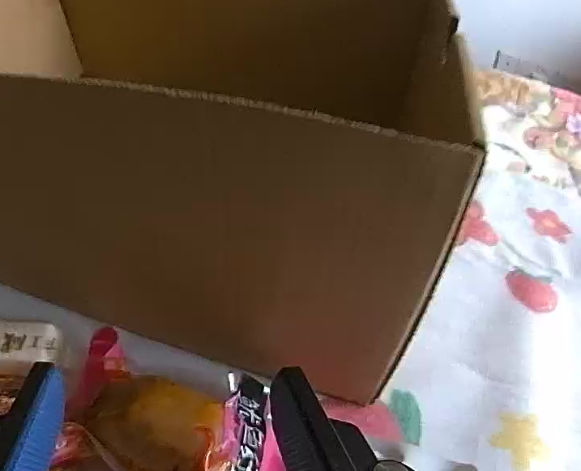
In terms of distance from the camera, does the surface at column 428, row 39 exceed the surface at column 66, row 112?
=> yes
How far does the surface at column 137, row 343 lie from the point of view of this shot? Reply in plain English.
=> The camera sees the surface at column 137, row 343 at a depth of 203 millimetres.
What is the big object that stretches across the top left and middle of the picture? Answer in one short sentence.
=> It is an open cardboard box.
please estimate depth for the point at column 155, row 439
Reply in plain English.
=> Looking through the camera, the point at column 155, row 439 is about 142 millimetres away.
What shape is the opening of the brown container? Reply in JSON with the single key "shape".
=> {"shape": "rectangular"}
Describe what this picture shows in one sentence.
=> An open, empty-looking cardboard box stands on a pale cloth printed with fruit and flowers, with some shiny wrapped packages and the gripper's fingers in front of it.
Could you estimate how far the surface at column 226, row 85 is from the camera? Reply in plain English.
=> The camera sees the surface at column 226, row 85 at a depth of 363 millimetres.
